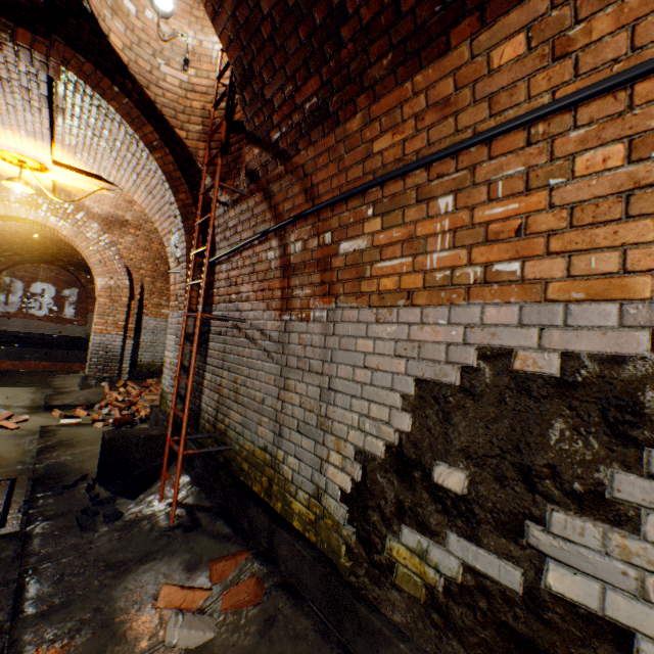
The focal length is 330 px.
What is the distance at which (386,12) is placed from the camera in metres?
1.70

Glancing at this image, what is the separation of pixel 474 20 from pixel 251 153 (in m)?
2.04

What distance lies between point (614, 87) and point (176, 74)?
4227 millimetres

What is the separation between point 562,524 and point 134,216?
948 centimetres

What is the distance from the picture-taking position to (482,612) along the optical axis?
133 cm

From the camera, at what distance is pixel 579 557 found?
3.62 ft

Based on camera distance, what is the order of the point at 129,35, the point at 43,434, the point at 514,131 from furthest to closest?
the point at 43,434 → the point at 129,35 → the point at 514,131

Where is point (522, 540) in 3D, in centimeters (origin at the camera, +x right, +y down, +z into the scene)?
(75, 82, 125)

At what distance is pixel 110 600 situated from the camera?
7.21 feet

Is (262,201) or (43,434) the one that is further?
(43,434)

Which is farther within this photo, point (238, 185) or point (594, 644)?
point (238, 185)

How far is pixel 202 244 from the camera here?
4340 millimetres

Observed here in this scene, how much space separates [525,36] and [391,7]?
749 millimetres

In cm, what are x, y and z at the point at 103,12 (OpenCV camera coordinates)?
(-210, -295, 307)

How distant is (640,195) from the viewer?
1.09 meters

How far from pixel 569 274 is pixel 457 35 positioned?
4.02ft

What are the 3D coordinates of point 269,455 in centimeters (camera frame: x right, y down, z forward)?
(-48, 106, 271)

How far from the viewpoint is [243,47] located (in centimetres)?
246

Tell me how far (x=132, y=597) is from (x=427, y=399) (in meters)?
2.41

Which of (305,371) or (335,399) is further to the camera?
(305,371)

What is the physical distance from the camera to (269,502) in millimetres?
2627

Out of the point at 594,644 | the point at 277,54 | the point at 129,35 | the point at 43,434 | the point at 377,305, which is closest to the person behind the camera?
the point at 594,644

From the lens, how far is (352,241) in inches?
85.0
